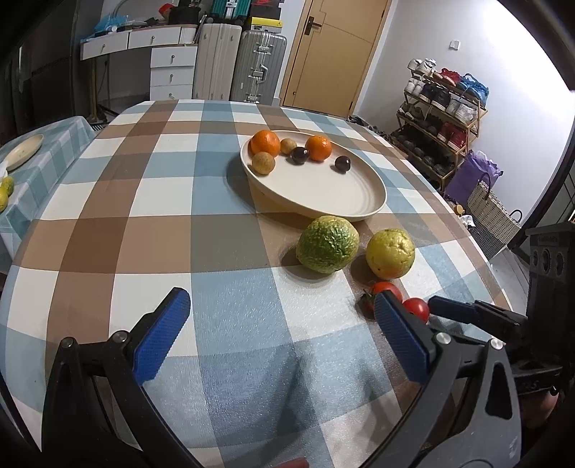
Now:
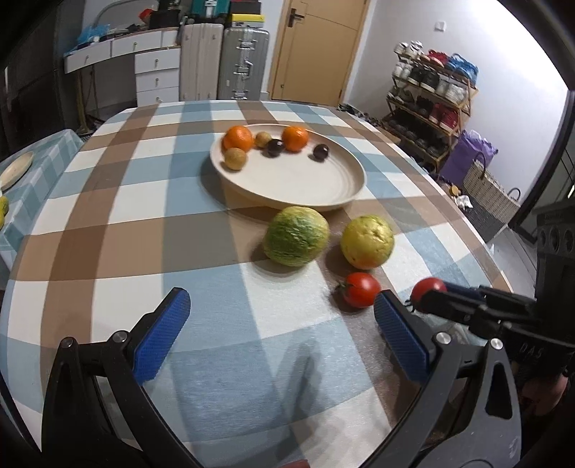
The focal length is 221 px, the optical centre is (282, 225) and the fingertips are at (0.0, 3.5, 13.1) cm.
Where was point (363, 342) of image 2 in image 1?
[384, 347]
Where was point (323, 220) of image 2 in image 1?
[354, 230]
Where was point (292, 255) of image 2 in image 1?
[327, 262]
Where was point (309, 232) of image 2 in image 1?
[344, 241]
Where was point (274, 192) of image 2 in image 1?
[303, 200]
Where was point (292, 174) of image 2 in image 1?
[317, 183]
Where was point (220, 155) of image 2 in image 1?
[247, 158]
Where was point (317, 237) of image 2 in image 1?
[351, 246]
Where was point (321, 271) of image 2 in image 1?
[347, 279]
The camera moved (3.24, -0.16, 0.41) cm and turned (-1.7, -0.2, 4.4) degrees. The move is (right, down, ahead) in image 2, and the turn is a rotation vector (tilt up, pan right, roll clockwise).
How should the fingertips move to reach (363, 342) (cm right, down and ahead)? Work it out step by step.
Match in image 1: (384, 347)
Lens distortion: too large to triangulate
Estimated depth ≈ 16.4 cm
Right of the camera ≈ 7.1 cm
Down from the camera ≈ 10.2 cm
Offset = (right, down, depth) - fingertips = (7.1, 10.2, 16.4) - (0.0, 3.5, 13.1) = (7.1, 6.7, 3.3) cm
Would the fingertips close on that exact spot? no
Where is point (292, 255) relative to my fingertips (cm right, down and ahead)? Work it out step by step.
Match in image 1: (327, 262)
Lens distortion: small
Without the rotation = (327, 262) rotated by (1.7, 0.2, -4.4) degrees = (330, 252)
Parallax in x = 330 - 292 = 38 px
Pixels from centre = 330 - 282 = 48 px
Depth = (focal length · move right - pixels from centre · move ahead) / parallax = (221 · 3.24 - 48 · 0.41) / 38 = (716.04 - 19.68) / 38 = 696.36 / 38 = 18.3 cm
Right of the camera = (x - centre x) · depth / focal length = (292 - 282) · 18.3 / 221 = 0.8 cm
Down from the camera = (y - centre y) · depth / focal length = (255 - 225) · 18.3 / 221 = 2.5 cm
Offset = (right, down, depth) - fingertips = (0.8, 2.5, 18.3) - (0.0, 3.5, 13.1) = (0.8, -1.0, 5.2) cm
Would the fingertips close on that exact spot? no
